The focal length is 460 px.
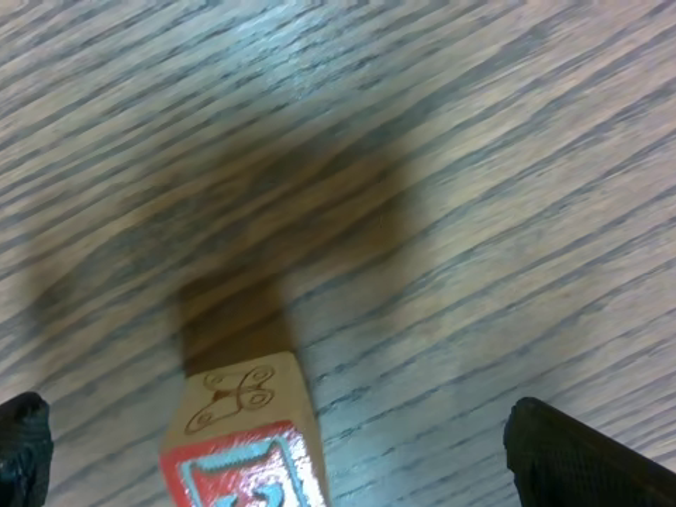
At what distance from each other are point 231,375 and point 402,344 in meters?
0.045

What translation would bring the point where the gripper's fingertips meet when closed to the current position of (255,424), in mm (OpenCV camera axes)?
(-6, 0, -5)

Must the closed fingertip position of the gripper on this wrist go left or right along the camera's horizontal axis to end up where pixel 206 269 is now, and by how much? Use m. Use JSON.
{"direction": "left", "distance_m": 0.022}

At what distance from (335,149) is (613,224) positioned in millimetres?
72

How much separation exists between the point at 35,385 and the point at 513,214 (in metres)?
0.130

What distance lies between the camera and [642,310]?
128 mm

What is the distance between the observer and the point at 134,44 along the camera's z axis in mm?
98

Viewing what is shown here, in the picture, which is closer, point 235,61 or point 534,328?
point 235,61

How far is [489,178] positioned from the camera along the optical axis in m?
0.114

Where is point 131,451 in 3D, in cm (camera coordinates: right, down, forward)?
(-5.7, 5.4, 12.0)

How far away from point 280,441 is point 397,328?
0.148ft

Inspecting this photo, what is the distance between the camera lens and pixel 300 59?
103 mm

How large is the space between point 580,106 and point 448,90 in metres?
0.032

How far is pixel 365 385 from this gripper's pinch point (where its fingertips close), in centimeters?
3.4

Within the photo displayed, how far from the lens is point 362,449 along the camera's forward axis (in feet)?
0.419

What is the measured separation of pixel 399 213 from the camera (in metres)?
0.114

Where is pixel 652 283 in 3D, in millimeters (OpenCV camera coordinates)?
(80, 8, 126)

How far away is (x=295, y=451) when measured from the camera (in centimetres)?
8.9

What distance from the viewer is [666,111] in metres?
0.116

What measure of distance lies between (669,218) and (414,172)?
6.6 centimetres

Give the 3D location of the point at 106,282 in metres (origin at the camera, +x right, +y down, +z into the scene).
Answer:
(-0.058, 0.007, 0.109)

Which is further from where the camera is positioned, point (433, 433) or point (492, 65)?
point (433, 433)

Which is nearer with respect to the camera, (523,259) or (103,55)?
(103,55)

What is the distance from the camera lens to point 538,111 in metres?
0.112

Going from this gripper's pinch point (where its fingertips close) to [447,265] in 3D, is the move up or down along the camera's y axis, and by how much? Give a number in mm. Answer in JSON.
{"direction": "up", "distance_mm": 32}
